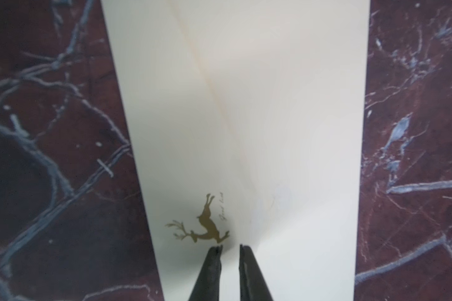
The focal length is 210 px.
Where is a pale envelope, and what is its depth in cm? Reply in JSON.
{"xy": [239, 28], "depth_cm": 8.7}
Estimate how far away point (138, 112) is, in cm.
8.8
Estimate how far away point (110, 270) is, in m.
0.103
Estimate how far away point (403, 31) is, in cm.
9.9
